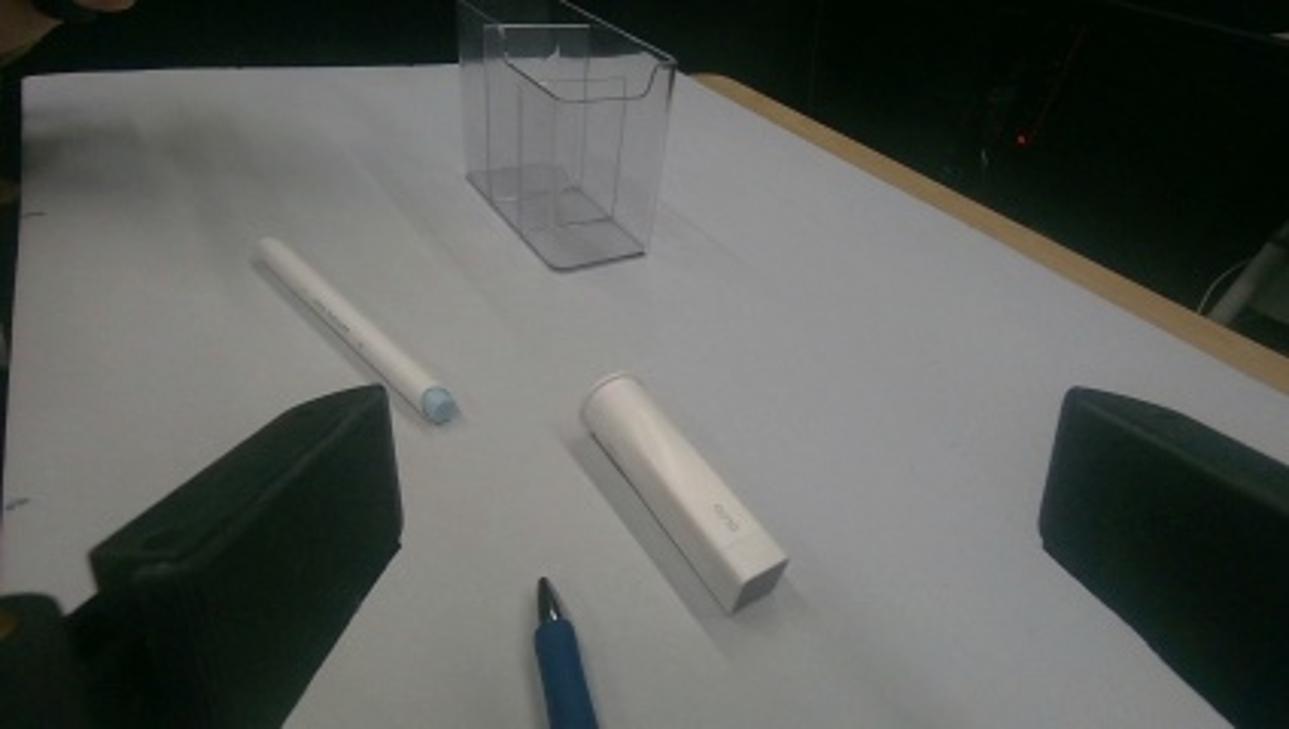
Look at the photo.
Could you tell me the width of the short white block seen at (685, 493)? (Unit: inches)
0.9 inches

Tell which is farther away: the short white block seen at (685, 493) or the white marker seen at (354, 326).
The white marker

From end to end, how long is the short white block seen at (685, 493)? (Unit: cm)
8.9 centimetres

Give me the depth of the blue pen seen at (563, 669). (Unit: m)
0.168 metres

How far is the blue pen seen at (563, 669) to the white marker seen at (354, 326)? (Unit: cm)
16.4 centimetres

